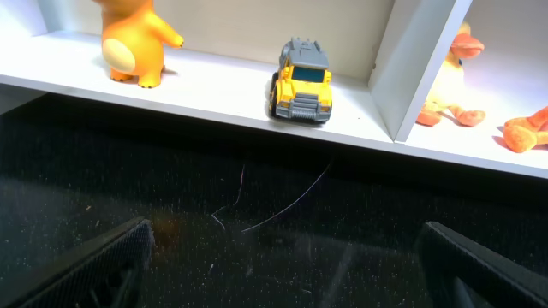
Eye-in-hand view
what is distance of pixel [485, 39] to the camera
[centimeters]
38.2
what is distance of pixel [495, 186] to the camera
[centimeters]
41.0
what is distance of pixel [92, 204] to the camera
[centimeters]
28.6
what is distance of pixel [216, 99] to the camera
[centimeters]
32.1
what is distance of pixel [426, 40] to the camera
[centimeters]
25.8
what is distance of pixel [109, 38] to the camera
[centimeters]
29.3
